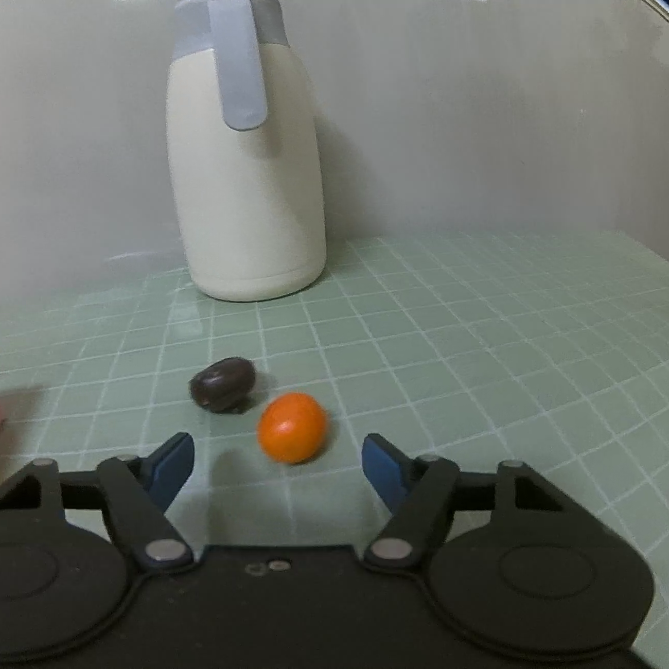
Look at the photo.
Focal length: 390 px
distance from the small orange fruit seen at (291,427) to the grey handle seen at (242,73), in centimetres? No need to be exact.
20 centimetres
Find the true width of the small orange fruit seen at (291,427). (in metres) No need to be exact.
0.03 metres
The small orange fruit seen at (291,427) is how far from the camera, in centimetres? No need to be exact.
16 centimetres
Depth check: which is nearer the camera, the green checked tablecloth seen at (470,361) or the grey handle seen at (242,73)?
the grey handle
